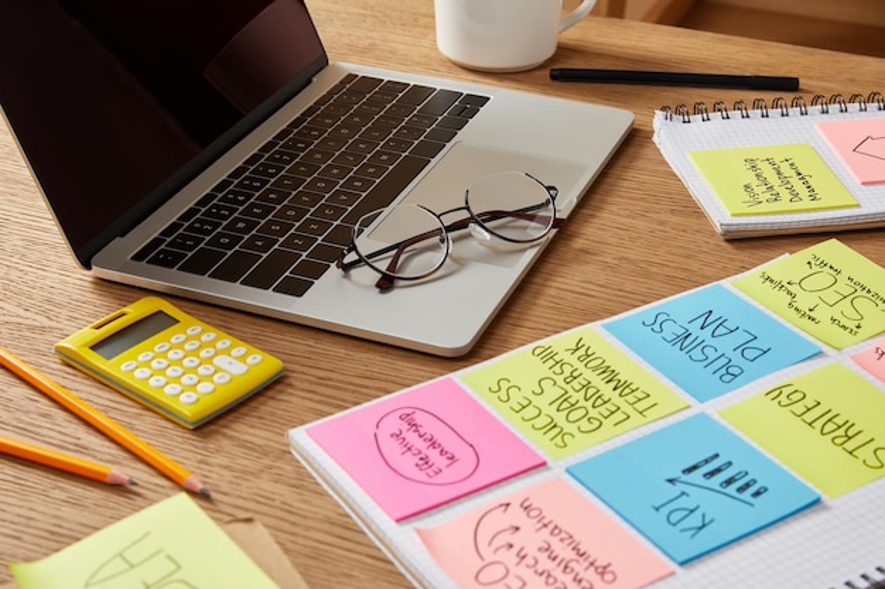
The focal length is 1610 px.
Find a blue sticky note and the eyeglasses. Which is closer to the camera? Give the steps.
Blue sticky note: pixel (694, 488), depth ≈ 66.6 cm
Eyeglasses: pixel (430, 233), depth ≈ 81.6 cm
Depths: 66.6 < 81.6
Answer: blue sticky note
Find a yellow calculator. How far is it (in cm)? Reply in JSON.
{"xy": [171, 362], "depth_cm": 73.2}
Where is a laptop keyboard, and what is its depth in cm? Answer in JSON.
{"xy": [314, 184], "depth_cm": 87.4}
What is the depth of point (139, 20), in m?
0.86
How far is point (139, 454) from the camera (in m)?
0.69
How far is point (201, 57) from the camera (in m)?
0.91
